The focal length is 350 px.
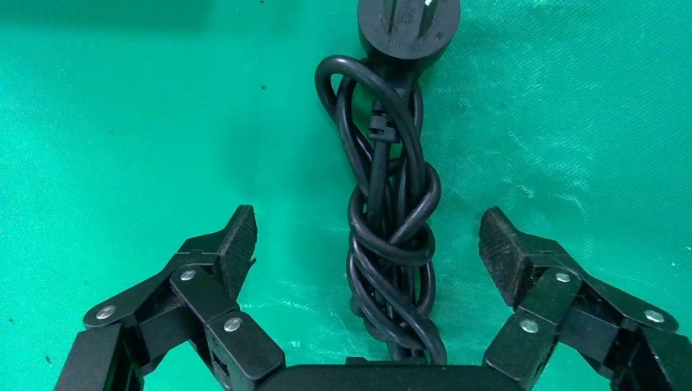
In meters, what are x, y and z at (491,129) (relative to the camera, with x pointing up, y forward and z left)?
(0.030, 0.157, -0.067)

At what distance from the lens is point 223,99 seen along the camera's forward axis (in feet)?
0.559

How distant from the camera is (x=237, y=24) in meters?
0.159

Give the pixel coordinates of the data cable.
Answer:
(392,235)

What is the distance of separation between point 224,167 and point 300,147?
44 mm

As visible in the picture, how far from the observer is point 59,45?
0.597 ft

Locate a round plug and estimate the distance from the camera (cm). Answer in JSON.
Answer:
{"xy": [411, 28], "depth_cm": 11.6}

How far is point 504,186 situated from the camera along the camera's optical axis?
0.163 meters

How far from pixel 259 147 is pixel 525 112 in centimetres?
12.3

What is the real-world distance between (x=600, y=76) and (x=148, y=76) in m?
0.203

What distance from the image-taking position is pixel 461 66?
5.97 inches

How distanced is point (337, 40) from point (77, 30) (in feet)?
0.431

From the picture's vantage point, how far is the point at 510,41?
0.478 feet

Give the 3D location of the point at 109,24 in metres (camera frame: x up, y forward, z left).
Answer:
(0.083, 0.172, 0.112)

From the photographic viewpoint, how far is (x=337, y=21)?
0.150m

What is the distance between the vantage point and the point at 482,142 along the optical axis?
0.521ft
